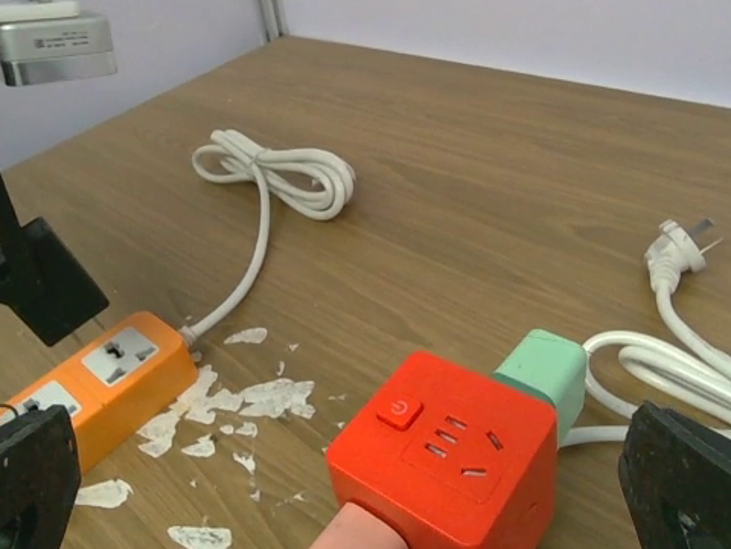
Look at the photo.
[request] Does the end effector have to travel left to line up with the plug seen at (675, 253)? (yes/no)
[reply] No.
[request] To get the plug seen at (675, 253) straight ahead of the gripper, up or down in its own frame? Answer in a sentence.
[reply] Move down.
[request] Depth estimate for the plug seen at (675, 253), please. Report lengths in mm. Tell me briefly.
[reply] 348 mm or so.
